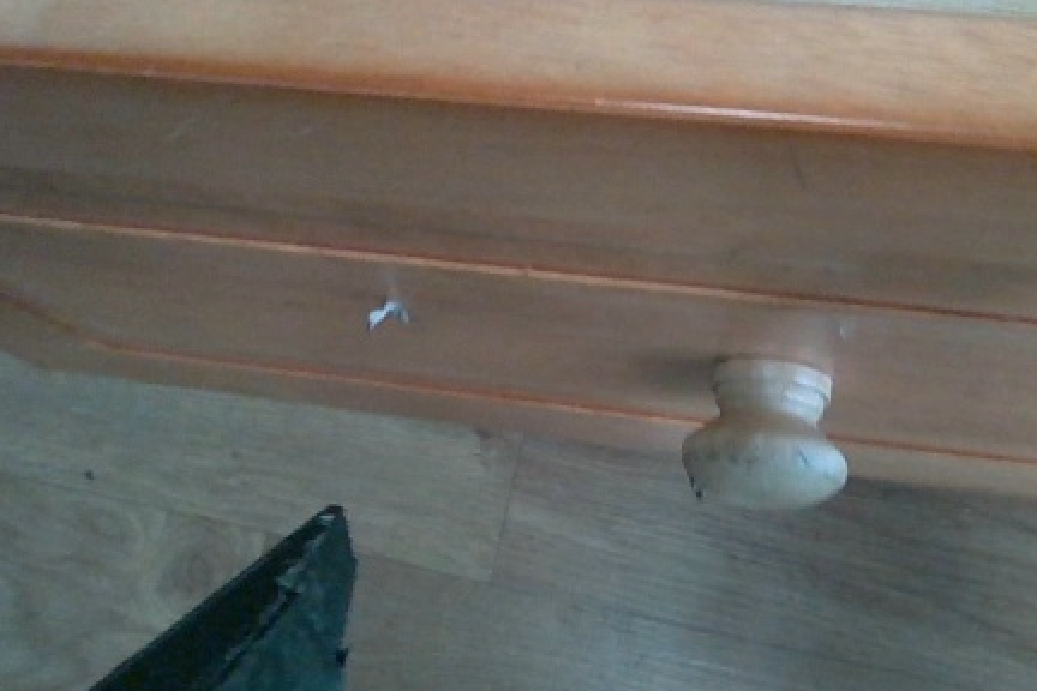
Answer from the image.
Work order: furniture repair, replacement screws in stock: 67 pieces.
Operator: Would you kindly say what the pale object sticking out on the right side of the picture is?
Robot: It is a wooden knob.
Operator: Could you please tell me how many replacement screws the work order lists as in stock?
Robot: 67 pieces
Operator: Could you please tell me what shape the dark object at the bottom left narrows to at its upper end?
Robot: It narrows to a blunt, pointed tip.
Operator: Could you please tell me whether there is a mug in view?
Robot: No, there isn't.
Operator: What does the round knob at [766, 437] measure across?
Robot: 0.8 inches
